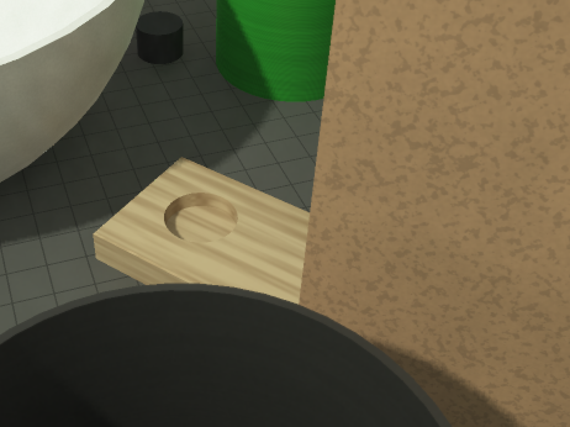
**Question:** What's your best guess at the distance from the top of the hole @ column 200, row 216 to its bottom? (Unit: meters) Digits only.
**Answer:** 0.006

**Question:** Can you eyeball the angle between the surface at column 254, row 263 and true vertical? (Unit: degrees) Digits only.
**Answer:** 90

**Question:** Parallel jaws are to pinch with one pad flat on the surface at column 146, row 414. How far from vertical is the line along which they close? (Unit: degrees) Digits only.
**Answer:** 90

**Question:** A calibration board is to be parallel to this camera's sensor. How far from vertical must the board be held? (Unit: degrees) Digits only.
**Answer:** 42

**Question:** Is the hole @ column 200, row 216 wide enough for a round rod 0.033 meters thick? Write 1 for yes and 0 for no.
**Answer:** 0

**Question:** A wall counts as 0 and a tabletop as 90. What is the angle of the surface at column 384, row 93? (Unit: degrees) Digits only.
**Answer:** 0

